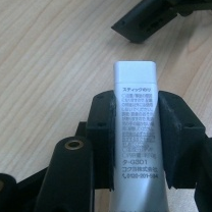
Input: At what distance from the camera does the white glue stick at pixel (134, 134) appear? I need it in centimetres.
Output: 9.0 cm
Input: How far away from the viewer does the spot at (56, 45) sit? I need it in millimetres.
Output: 173 mm
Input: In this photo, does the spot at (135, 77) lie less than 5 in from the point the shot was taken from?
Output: yes
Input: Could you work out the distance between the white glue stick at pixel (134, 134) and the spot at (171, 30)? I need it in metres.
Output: 0.116 m
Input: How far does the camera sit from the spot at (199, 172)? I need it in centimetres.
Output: 7.4 cm
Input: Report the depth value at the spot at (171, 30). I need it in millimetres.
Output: 172 mm
